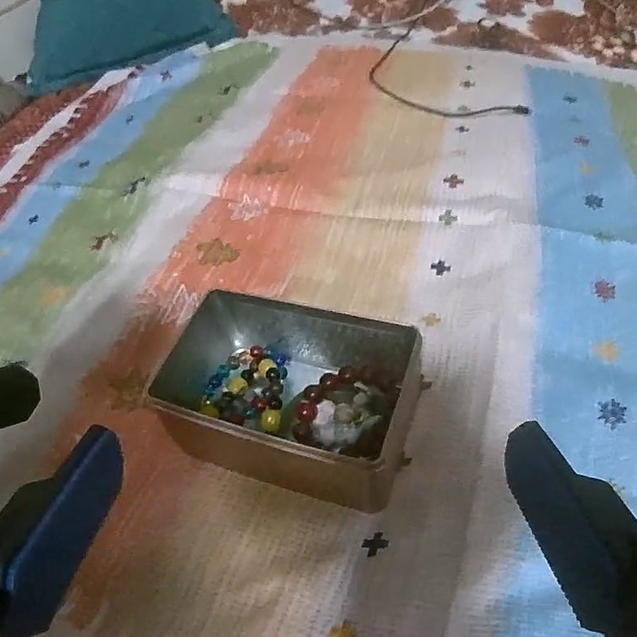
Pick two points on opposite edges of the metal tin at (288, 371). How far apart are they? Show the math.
True span ≈ 10.9 cm
Opposite edges: (261, 480), (305, 306)
Span in pixels = √((305 - 261)² + (480 - 306)²) = 179 px
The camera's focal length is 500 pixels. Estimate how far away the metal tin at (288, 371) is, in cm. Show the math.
Distance = focal length × true span / span in pixels = 500 × 10.9 / 179 = 30.4 cm
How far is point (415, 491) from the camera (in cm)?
27.7
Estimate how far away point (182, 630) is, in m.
0.220
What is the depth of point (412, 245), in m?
0.419
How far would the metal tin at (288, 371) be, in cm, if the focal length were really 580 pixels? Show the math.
Distance = focal length × true span / span in pixels = 580 × 10.9 / 179 = 35.3 cm
